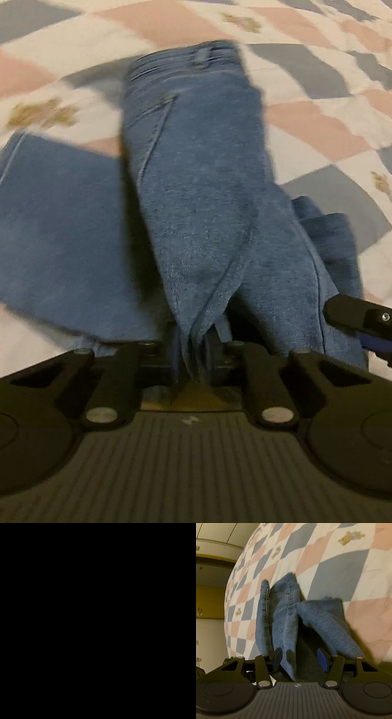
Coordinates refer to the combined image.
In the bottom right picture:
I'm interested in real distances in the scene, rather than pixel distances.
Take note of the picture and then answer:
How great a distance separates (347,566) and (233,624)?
0.767 meters

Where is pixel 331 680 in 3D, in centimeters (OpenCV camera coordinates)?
(2.3, 3.6, 5.9)

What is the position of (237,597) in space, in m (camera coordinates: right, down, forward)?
(-0.384, -0.163, 0.695)

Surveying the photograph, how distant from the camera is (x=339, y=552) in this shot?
217 millimetres

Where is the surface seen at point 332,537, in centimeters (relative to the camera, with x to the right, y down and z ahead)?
(10.0, -22.3, 22.8)

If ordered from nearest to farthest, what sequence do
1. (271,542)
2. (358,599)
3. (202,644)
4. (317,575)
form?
(358,599), (317,575), (271,542), (202,644)

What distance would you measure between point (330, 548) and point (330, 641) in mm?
231

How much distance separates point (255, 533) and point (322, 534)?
29.54 inches

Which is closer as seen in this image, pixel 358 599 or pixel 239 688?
pixel 239 688

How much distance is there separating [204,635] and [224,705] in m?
2.096

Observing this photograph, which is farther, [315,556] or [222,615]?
[222,615]

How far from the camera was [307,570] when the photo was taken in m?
0.285

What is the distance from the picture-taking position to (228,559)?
67.61 inches

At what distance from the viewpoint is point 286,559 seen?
355mm

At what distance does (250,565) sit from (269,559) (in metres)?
0.223

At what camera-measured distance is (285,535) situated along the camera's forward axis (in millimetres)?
370

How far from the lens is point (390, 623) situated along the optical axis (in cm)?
14.1

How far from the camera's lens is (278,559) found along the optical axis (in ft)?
1.273

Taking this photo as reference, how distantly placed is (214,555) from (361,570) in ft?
7.696

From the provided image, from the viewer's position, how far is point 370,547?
0.163 metres

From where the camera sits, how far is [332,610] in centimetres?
19.9

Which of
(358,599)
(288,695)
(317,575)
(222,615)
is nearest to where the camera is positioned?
(288,695)
